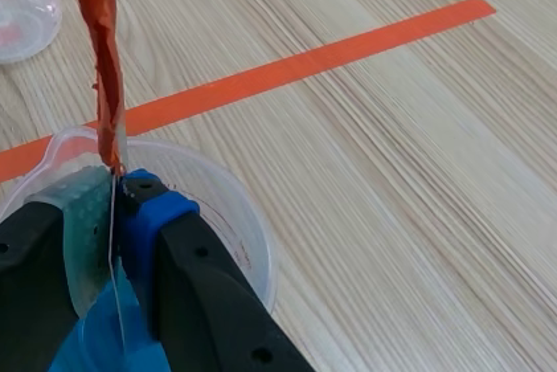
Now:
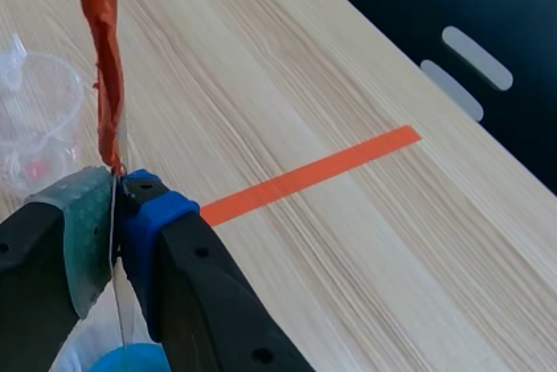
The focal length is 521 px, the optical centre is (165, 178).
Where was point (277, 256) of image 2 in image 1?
[317, 137]
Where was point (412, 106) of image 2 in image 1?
out of view
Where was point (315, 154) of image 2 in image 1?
[363, 25]
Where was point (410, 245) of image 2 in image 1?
[494, 129]
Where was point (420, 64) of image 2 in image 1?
out of view
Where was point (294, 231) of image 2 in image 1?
[339, 109]
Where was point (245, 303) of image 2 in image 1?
on the gripper
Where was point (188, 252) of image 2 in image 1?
on the gripper
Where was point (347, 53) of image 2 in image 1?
out of view
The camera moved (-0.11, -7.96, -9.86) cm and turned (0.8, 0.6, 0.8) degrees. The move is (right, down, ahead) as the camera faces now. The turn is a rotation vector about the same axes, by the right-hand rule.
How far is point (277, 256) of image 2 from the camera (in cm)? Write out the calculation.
Same point in image 1: (317, 137)
Lens distortion: small
Without the rotation = (317, 137) rotated by (-0.8, -0.6, -0.8) degrees = (310, 142)
Disparity in y = 142 − 256 = -114 px
Pixels from centre = 142 − 178 = -36 px
Depth = (focal length × move down − pixels from centre × move ahead) ÷ disparity = (521 × (-7.96) − (-36) × (-9.86)) ÷ (-114) = (-4147.16 − 354.96) ÷ (-114) = -4502.12 ÷ (-114) = 39.5 cm
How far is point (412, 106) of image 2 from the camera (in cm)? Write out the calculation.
Same point in image 1: out of view, so can't triangulate
Estimated depth ≈ 48.6 cm
